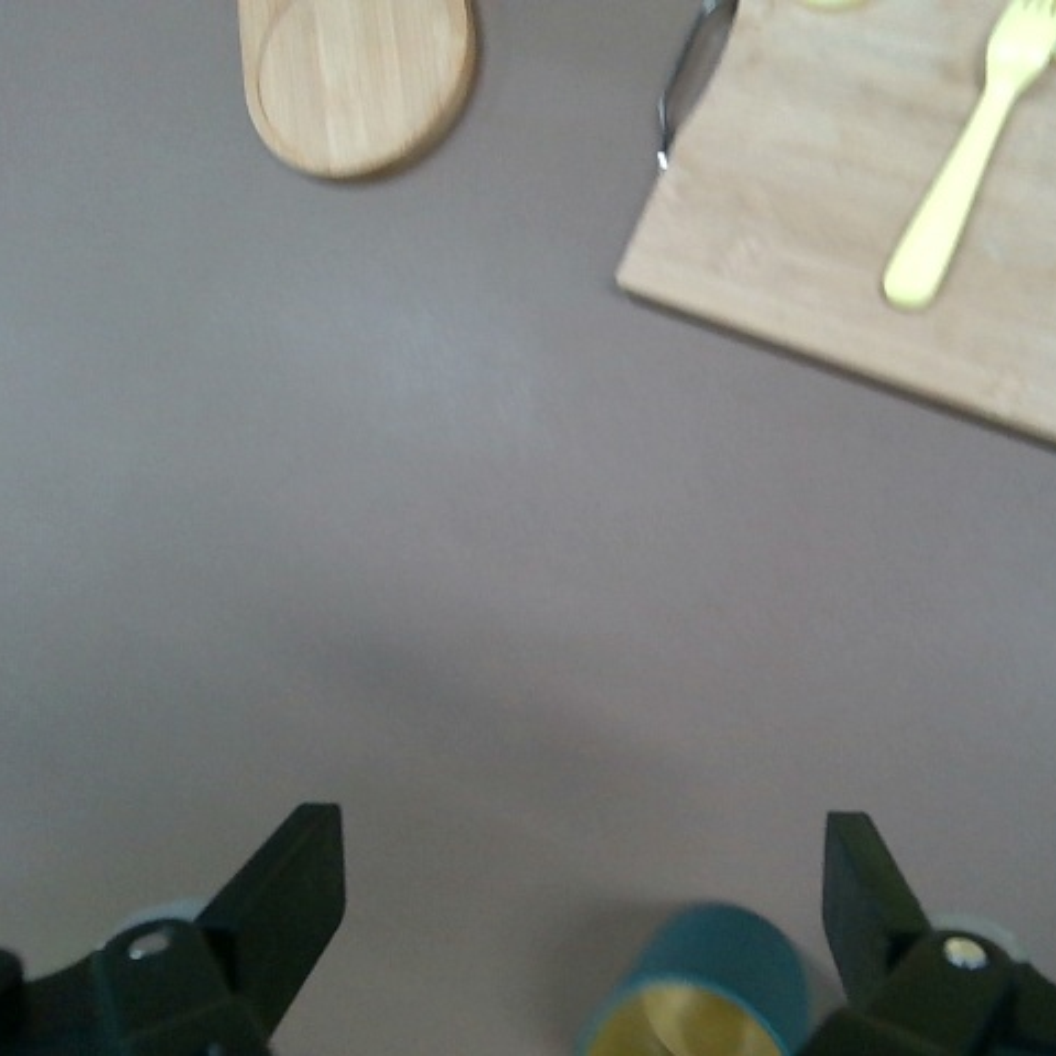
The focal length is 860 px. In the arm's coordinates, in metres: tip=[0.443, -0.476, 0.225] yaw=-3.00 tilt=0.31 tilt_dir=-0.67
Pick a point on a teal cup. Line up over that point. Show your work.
Teal cup: at (716, 984)
Going straight down, the gripper lands at: (729, 737)
Error right in the picture: about 0.000 m
Error up in the picture: about -0.084 m
Picture right, in the arm's axes = (cos(yaw), sin(yaw)) = (cos(-3.00), sin(-3.00)) = (-0.990, -0.141)
Picture up, in the arm's axes = (-sin(yaw), cos(yaw)) = (0.141, -0.990)
Move = error right * picture right + error up * picture up = 0.000 * (-0.990, -0.141) + (-0.084) * (0.141, -0.990) = (-0.012, 0.083) m
Goal = tip + move = (0.443, -0.476) + (-0.012, 0.083) = (0.431, -0.393) m
Distance to move = sqrt((-0.012)^2 + 0.083^2) = 0.084 m
Already lined up (within 0.02 m)? 0.084 >= 0.02, so no
